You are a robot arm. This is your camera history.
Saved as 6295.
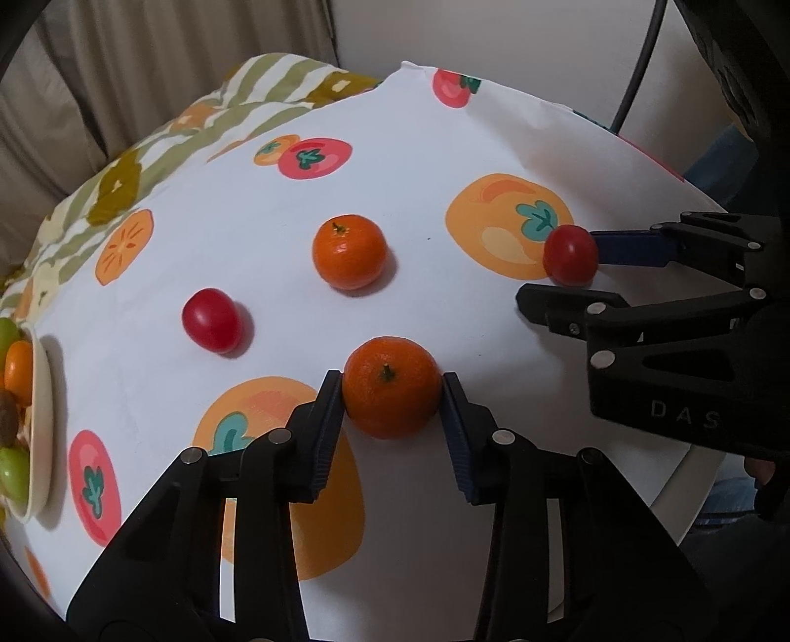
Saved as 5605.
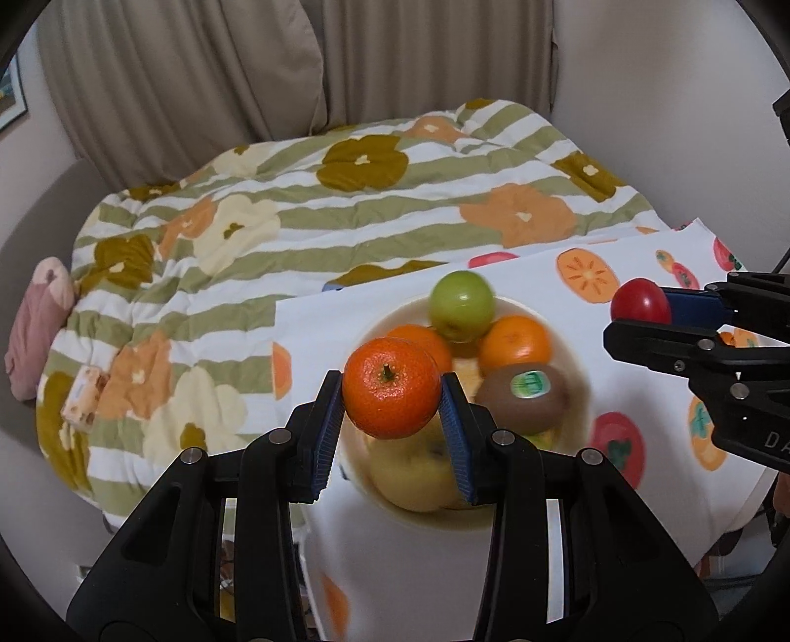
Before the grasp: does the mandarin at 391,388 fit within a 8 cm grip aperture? yep
